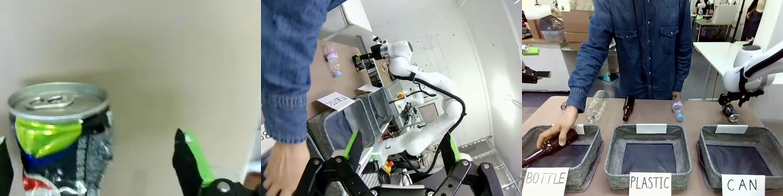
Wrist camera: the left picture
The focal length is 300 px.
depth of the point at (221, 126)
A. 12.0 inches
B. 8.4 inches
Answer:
B
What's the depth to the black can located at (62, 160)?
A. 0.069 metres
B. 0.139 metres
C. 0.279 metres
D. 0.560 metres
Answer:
B
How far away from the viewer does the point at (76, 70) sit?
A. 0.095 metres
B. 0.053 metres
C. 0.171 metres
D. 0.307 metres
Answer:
C
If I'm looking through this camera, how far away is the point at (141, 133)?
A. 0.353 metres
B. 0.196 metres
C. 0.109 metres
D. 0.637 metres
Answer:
B
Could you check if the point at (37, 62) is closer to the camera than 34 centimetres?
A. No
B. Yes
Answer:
B
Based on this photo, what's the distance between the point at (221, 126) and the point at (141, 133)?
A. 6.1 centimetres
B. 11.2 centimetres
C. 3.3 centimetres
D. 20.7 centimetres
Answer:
A
